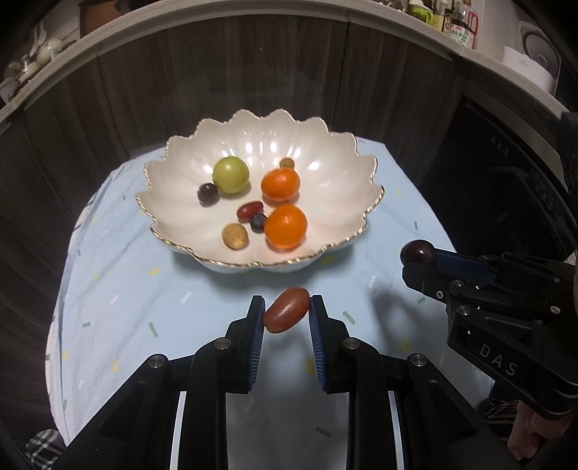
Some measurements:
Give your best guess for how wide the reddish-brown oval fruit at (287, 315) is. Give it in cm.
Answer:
1.8 centimetres
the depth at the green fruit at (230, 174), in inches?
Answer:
10.1 inches
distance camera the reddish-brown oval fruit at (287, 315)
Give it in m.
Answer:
0.113 metres
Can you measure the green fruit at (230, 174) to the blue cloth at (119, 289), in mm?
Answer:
193 millimetres
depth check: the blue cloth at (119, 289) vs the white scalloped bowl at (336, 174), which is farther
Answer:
the white scalloped bowl
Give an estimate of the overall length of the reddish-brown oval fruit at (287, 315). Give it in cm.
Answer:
3.1 centimetres
